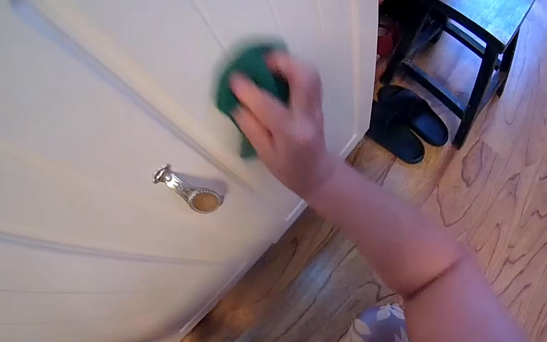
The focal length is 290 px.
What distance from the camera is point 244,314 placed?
759 millimetres

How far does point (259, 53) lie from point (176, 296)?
42.3 centimetres

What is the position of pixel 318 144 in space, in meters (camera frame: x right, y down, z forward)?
(0.041, -0.024, 0.259)

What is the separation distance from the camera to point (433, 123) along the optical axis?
0.780 meters

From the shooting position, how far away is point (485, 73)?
51.9 cm

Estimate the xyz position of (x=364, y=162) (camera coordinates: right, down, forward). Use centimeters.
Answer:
(26.2, -2.7, 81.2)

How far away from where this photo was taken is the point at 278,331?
71.8 cm

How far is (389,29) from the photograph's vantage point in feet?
2.489

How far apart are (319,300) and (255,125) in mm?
635

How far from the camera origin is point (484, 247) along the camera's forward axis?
25.73 inches

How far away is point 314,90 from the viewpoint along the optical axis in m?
0.244

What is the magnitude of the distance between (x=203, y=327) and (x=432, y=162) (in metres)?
0.843

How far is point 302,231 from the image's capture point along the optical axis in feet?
2.633

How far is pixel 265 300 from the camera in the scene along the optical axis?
2.503ft

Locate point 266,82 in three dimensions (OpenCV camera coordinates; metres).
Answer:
(-0.005, -0.073, 0.232)
